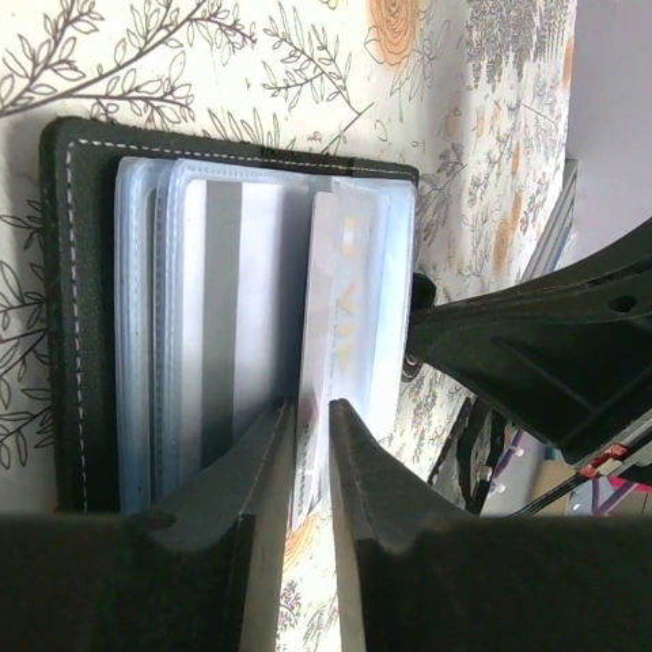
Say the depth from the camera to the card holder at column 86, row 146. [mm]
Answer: 90 mm
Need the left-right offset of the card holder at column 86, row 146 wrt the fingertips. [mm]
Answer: left: 34 mm
